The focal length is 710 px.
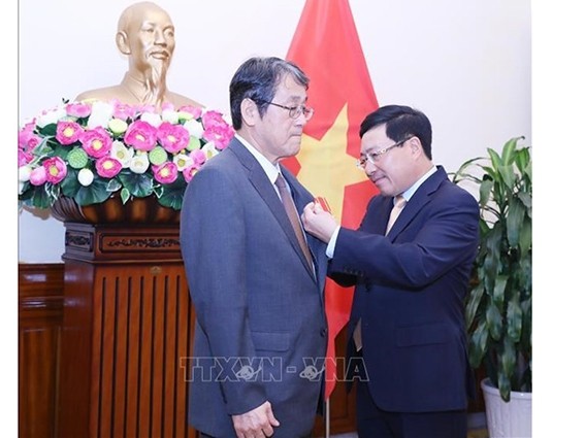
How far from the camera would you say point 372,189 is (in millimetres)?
2984

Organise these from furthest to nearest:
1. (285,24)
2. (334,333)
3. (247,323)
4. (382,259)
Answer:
(285,24) > (334,333) > (382,259) > (247,323)

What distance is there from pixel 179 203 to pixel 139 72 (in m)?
0.64

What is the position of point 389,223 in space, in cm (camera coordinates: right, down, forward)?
(32, 1, 232)

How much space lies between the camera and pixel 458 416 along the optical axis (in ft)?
6.98

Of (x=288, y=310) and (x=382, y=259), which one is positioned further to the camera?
(x=382, y=259)

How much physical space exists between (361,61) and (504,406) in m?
1.70

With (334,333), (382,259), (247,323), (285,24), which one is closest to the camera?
(247,323)

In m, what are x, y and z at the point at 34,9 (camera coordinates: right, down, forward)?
(-1.05, -0.85, 2.88)

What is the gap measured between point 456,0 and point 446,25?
0.17 meters

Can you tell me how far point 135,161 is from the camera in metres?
2.20

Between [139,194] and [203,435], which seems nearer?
[203,435]

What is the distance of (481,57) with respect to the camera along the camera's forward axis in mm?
4138

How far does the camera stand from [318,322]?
1.74 meters

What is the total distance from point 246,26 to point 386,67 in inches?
33.4

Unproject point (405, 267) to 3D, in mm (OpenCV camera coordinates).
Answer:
(314, 134, 1977)

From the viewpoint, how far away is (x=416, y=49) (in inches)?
154

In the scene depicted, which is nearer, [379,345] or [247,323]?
[247,323]

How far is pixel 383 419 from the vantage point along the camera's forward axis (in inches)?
85.1

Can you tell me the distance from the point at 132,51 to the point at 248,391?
1.60 metres

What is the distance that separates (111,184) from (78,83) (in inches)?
37.2

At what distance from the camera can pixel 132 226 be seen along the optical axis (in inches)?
92.0

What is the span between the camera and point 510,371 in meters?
3.15
